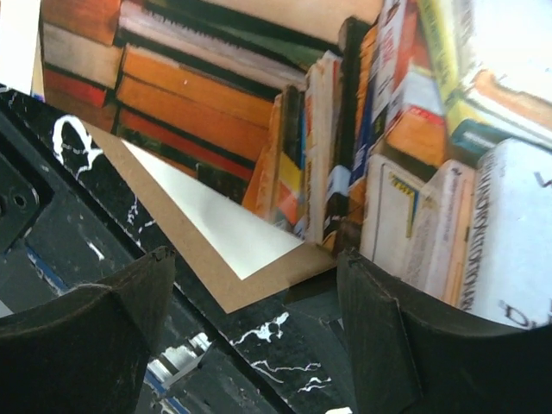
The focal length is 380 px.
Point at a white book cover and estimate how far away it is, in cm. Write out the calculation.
Position in the image: (394, 185)
Opposite edges: (366, 210), (413, 221)
Size in pixels = √((413 − 366)² + (221 − 210)²) = 48 px
Actual size ≈ 1.8 cm
Depth = focal length × actual size / size in pixels = 380 × 1.8 / 48 = 14.2 cm
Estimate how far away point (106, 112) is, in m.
0.165
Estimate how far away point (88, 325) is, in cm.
7.9
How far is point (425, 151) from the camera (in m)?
0.133
